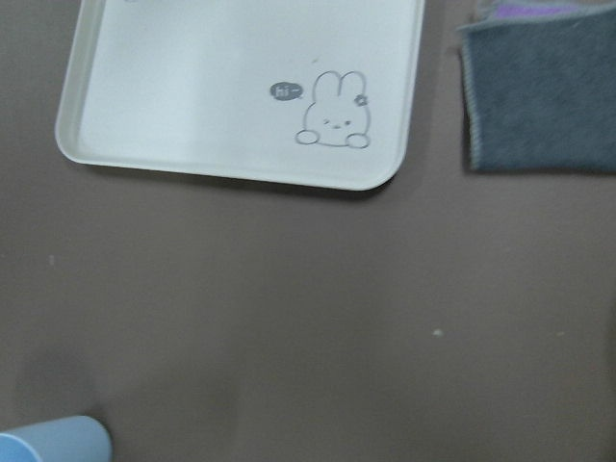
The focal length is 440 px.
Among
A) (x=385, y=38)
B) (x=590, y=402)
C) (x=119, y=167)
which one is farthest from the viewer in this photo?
(x=119, y=167)

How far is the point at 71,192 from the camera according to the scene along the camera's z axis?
1.310 feet

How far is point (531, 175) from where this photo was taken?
32.9cm

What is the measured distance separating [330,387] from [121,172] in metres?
0.255

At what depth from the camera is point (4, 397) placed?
384 millimetres

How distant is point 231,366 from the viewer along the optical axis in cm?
35.2

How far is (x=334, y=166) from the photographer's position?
1.167 feet

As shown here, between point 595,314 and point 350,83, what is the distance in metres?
0.249

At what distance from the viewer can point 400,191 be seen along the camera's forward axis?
34.6 centimetres

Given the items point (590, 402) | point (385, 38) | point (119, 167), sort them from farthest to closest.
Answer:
point (119, 167) → point (385, 38) → point (590, 402)

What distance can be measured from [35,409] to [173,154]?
0.248 m

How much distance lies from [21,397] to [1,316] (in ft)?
0.242

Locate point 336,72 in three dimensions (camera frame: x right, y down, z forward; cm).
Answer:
(2.2, -12.9, 36.6)

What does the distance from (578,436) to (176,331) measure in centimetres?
30.4

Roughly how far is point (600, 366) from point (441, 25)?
10.99 inches

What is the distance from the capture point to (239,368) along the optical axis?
0.351m

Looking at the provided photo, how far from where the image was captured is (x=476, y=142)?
323 mm

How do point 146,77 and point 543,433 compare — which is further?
point 146,77

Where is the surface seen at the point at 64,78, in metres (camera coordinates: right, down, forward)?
(-0.230, -0.142, 0.417)

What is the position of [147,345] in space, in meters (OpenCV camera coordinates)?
(-0.133, 0.095, 0.367)

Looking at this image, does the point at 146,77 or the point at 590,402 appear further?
the point at 146,77

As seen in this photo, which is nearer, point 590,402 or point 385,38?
point 590,402

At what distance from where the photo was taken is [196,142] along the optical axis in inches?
15.01
